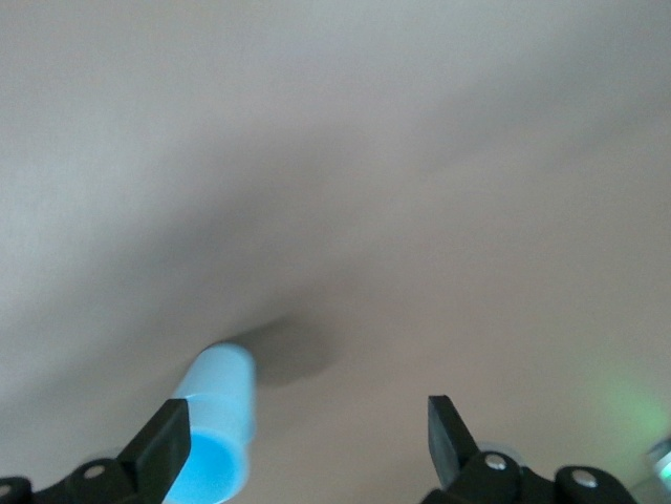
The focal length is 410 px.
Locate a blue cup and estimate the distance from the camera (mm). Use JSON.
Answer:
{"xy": [218, 420], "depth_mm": 295}

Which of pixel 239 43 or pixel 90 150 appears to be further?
pixel 90 150

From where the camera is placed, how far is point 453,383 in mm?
445

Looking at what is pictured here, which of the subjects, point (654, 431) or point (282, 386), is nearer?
point (282, 386)

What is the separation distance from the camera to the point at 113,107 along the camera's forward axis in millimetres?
312

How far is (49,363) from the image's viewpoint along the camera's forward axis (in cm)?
40.1

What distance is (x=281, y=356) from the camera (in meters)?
0.419

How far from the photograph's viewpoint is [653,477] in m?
0.525

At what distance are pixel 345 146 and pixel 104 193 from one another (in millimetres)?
207

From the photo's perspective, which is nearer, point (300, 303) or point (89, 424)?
point (300, 303)

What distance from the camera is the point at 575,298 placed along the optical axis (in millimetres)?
404

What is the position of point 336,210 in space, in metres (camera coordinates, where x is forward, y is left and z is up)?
(0.355, 0.002, 0.038)

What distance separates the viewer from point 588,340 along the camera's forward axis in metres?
0.427

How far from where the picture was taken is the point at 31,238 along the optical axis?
35.0cm

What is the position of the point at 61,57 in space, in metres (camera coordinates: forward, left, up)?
(0.296, 0.204, 0.144)

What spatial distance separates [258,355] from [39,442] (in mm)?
270

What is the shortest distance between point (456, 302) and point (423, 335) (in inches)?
1.92

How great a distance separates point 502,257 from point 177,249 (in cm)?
30.0
